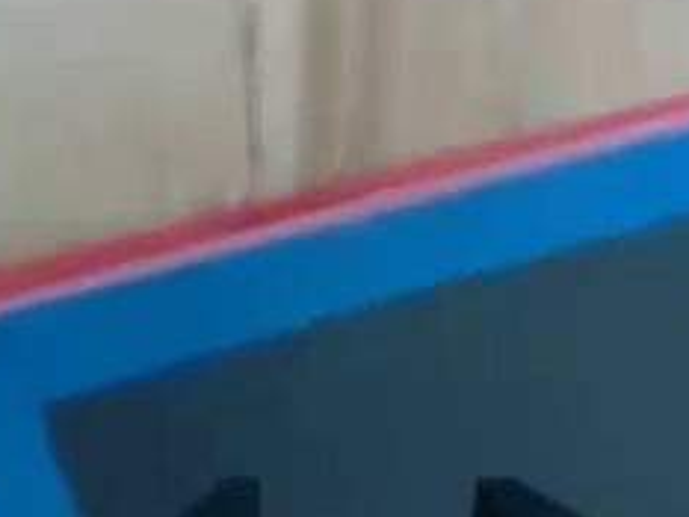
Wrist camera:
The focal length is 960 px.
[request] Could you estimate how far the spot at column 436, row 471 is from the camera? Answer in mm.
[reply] 131
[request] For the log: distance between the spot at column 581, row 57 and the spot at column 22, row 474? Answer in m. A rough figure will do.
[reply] 0.09
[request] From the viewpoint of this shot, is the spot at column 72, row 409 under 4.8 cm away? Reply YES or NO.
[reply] NO.
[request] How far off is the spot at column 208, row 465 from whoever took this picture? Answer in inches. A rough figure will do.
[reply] 5
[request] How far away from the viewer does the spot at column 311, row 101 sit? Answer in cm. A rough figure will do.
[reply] 13
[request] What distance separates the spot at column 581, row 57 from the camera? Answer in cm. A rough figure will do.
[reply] 14
